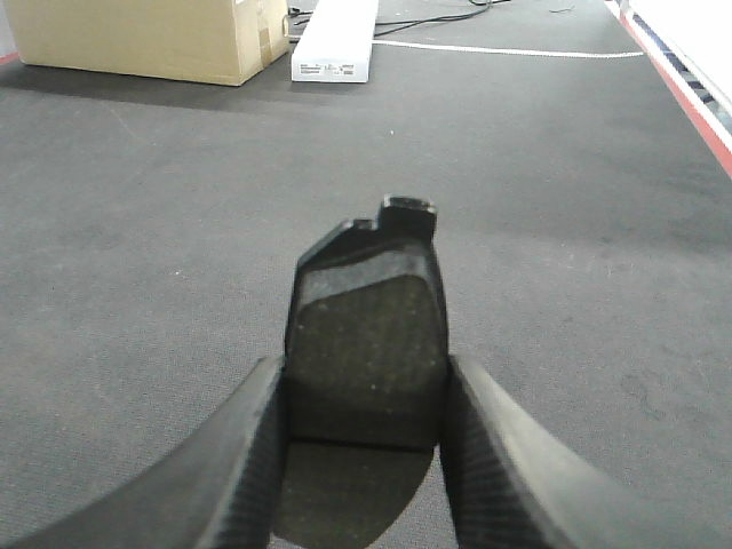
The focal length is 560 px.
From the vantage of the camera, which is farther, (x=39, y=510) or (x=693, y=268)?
(x=693, y=268)

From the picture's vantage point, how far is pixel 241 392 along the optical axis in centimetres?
10.9

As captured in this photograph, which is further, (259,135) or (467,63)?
(467,63)

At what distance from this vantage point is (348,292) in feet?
0.38

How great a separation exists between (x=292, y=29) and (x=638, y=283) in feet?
3.41

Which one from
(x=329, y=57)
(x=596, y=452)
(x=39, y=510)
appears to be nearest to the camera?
(x=39, y=510)

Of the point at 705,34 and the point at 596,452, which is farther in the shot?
the point at 705,34

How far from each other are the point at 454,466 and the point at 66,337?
18.20 inches

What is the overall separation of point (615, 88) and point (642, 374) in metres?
0.72

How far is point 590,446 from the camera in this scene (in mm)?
400

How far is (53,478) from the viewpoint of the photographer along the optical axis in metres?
0.38

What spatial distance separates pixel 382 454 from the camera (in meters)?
0.12

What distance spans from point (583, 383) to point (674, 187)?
0.40 metres

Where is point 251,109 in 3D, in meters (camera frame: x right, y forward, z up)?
(-0.188, 0.931, 0.243)

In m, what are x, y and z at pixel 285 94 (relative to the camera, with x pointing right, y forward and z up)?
(-0.141, 0.990, 0.284)

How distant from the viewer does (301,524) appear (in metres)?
0.13

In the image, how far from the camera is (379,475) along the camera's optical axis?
0.13m

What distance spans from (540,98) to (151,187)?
656 millimetres

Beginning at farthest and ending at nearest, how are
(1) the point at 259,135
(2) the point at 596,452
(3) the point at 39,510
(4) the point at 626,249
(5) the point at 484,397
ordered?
(1) the point at 259,135
(4) the point at 626,249
(2) the point at 596,452
(3) the point at 39,510
(5) the point at 484,397

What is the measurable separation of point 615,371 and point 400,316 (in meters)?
0.40

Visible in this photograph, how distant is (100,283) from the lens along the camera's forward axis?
0.55 metres

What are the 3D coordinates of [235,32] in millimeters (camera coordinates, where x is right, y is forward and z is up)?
(-221, 962, 380)

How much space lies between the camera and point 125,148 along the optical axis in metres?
0.81
